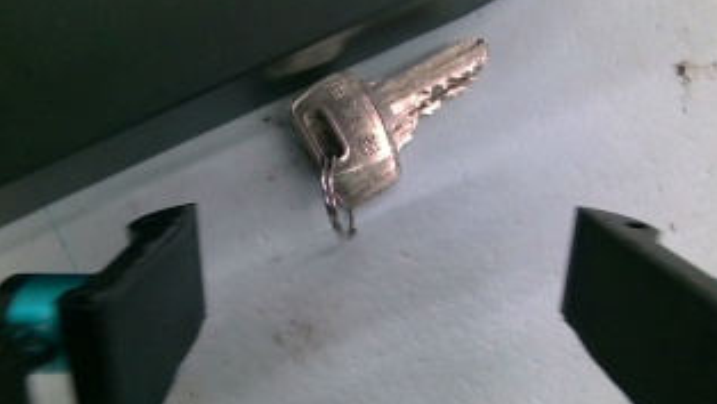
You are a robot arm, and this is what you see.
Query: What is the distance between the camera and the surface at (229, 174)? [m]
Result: 0.124
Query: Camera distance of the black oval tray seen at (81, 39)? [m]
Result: 0.123
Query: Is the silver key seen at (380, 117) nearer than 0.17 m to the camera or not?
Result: Yes.
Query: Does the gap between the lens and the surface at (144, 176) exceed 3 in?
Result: Yes.
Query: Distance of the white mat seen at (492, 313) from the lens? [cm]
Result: 13.0
